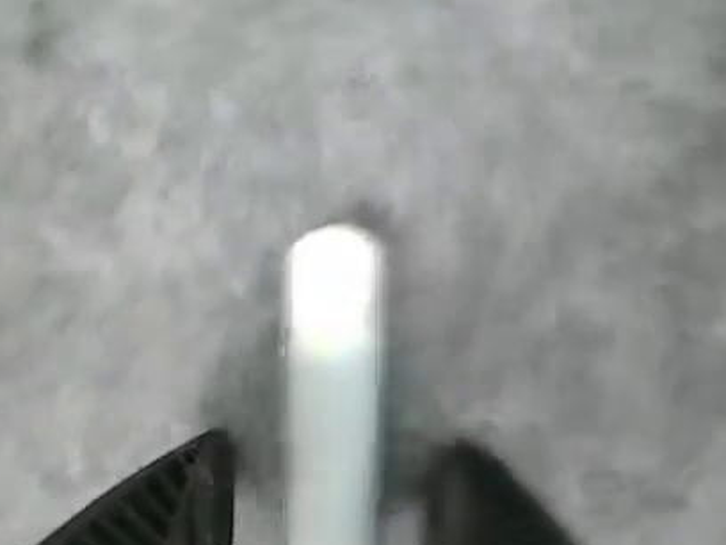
Question: camera to the white pen-like stick at column 335, row 330 distance pls
No need to be exact. Say it as you would aloud.
Answer: eleven centimetres

Question: What's the depth of the spot at pixel column 662, row 175 in this frame? No need to be exact. Say it as you would aloud.
Answer: eleven centimetres

Question: Distance from the spot at pixel column 354, row 102 to the white pen-like stick at column 335, row 330? No need to be exact. Say it as you would aloud.
Answer: three centimetres

Question: What's the range from the camera to the spot at pixel column 508, row 0? No need to be exact. Say it as you would aloud.
Answer: eleven centimetres

Question: Between the spot at pixel column 508, row 0 and the spot at pixel column 223, row 439, what's the distance? No need to be exact. Say it as you would aloud.
Answer: seven centimetres

Question: Let me know the depth of the spot at pixel column 354, row 102. No need to be exact. Say it as you would aloud.
Answer: eleven centimetres

Question: Compute the depth of the spot at pixel column 244, row 244 in camera coordinates. No need to be exact. Say it as you would aloud.
Answer: eleven centimetres

